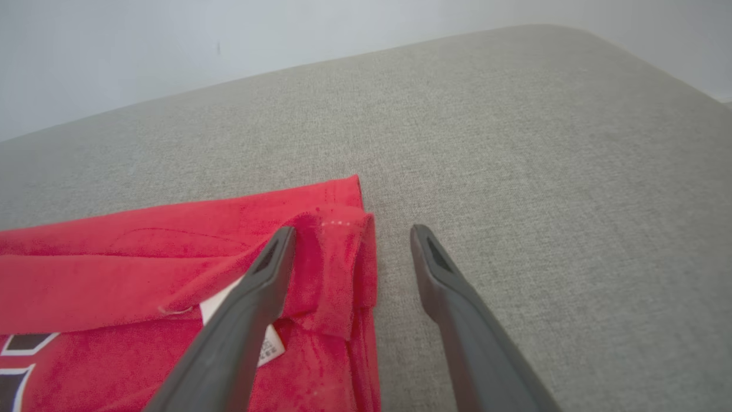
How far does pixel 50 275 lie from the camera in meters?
0.127

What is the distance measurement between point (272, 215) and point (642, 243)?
170 mm

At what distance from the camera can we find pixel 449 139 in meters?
0.181

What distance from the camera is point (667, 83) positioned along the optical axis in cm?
21.0

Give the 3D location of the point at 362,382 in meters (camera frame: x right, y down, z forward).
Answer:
(-0.001, 0.062, 0.097)

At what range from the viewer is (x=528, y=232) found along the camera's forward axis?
0.425ft

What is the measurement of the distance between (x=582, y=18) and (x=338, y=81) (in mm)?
460

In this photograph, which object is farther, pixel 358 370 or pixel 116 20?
pixel 116 20

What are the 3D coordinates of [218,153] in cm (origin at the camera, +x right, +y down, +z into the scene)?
(-10.3, -3.7, 20.2)

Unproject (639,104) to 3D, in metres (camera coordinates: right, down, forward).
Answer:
(0.184, -0.069, 0.192)

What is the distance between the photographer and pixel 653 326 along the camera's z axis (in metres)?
0.099

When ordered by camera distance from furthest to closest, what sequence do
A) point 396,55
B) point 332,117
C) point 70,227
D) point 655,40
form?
point 655,40 > point 396,55 > point 332,117 > point 70,227

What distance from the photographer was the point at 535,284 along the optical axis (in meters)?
0.114

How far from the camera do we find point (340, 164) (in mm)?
175

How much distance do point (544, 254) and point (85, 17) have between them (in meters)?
0.627

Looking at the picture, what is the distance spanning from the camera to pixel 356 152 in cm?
18.1

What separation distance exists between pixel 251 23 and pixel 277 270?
47.2cm

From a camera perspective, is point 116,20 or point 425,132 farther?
point 116,20

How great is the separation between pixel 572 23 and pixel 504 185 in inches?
19.48

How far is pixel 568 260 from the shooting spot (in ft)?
0.392

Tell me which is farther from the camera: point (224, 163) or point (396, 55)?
point (396, 55)

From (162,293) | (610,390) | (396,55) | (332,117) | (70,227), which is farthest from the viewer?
(396,55)

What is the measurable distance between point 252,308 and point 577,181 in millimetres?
162
